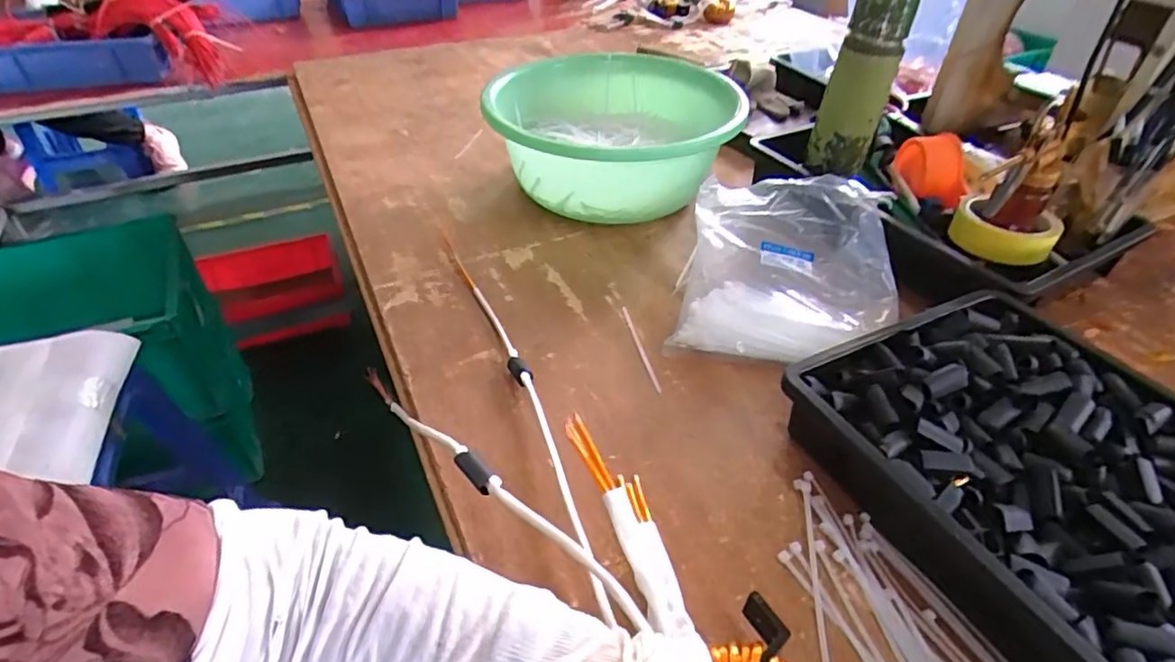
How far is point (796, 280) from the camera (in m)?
0.536
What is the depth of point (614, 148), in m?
0.690
